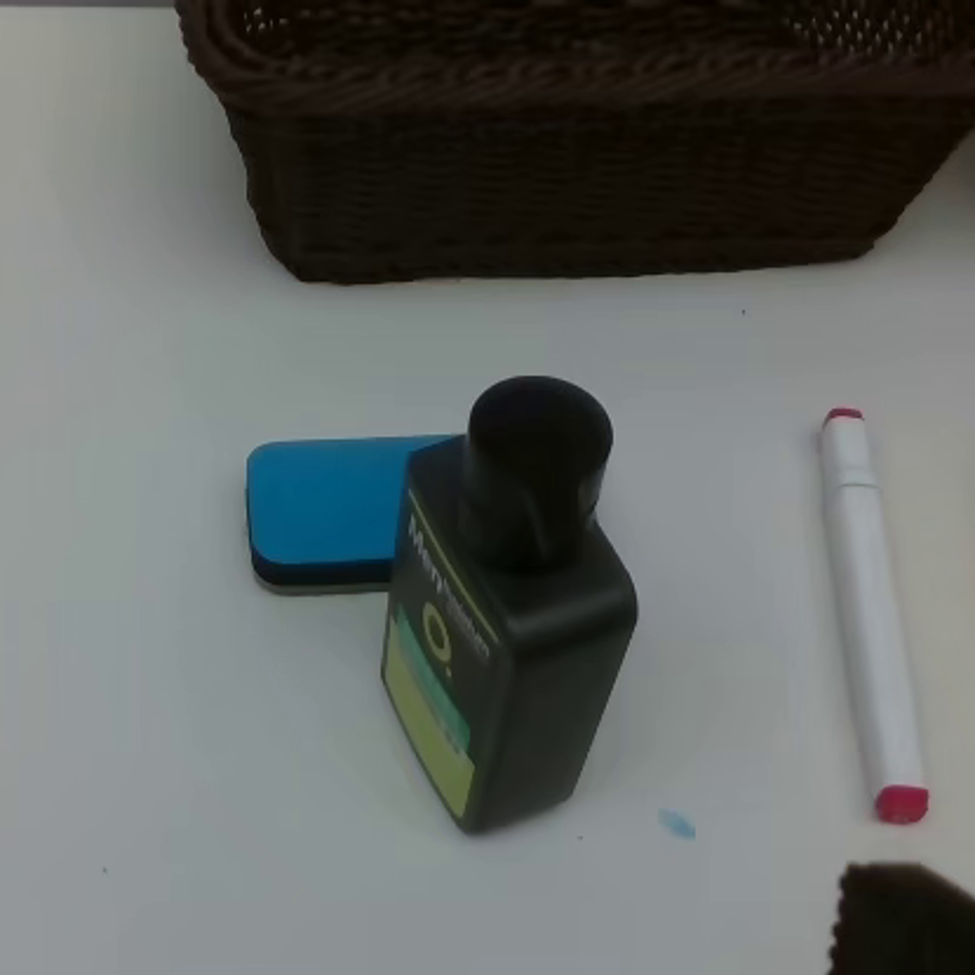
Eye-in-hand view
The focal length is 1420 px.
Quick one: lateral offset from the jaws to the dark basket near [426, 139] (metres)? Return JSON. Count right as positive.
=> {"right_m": 0.029}
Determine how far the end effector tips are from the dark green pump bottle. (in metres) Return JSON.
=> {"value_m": 0.205}
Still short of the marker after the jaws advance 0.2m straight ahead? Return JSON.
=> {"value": true}
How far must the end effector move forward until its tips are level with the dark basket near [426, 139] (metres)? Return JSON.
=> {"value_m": 0.372}
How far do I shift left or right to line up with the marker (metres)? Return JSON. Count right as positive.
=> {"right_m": 0.159}
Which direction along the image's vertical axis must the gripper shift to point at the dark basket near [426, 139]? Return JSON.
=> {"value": "up"}
